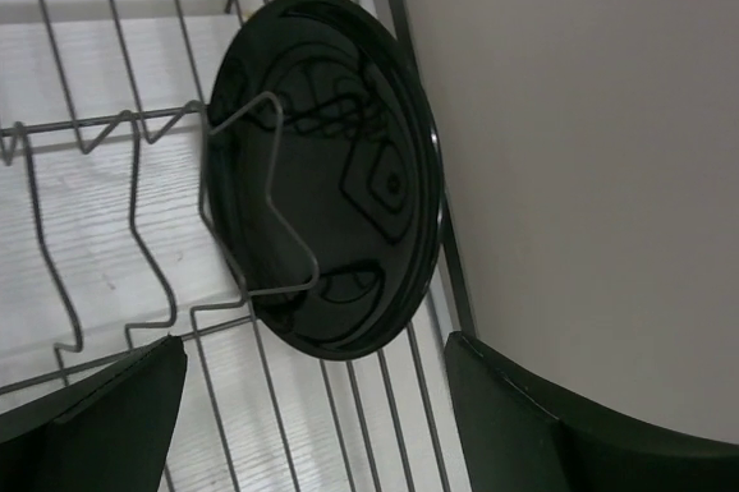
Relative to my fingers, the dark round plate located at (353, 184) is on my right.
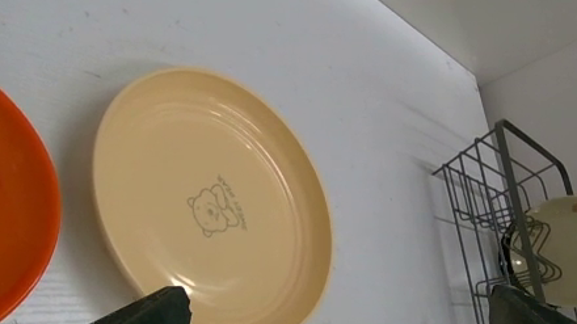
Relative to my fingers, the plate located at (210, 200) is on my left.
